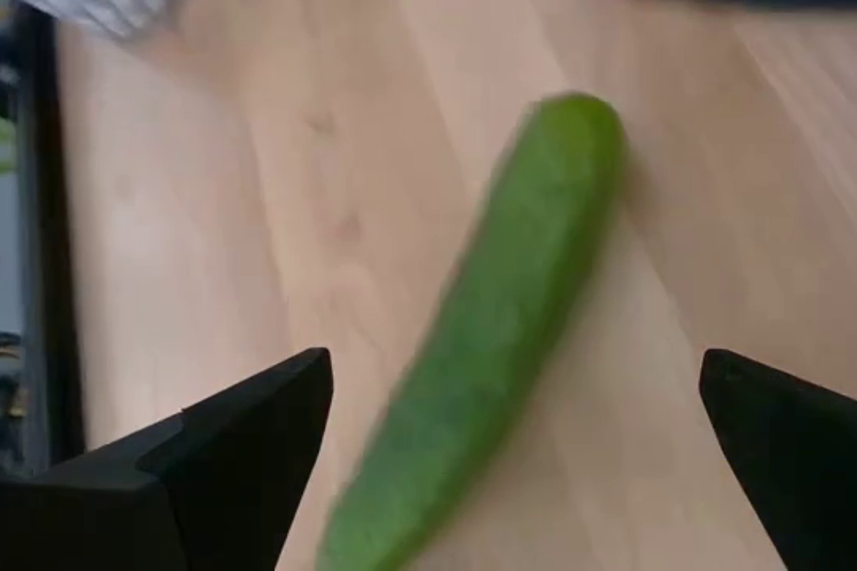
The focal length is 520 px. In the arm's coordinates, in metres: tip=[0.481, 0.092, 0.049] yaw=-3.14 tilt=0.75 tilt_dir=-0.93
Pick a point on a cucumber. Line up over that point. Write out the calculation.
Cucumber: pixel (481, 340)
Going straight down, the gripper lands at: (587, 389)
Error right in the picture ~ -0.017 m
Error up in the picture ~ 0.012 m
Picture right, in the arm's axes = (cos(yaw), sin(yaw)) = (cos(-3.14), sin(-3.14)) = (-1.000, -0.002)
Picture up, in the arm's axes = (-sin(yaw), cos(yaw)) = (0.002, -1.000)
Move = error right * picture right + error up * picture up = -0.017 * (-1.000, -0.002) + 0.012 * (0.002, -1.000) = (0.017, -0.012) m
Target = tip + move = (0.481, 0.092) + (0.017, -0.012) = (0.498, 0.080) m
Length of the move = sqrt(0.017**2 + (-0.012)**2) = 0.021 m
Lined up before moving (within 0.02 m)? 0.021 >= 0.02, so no
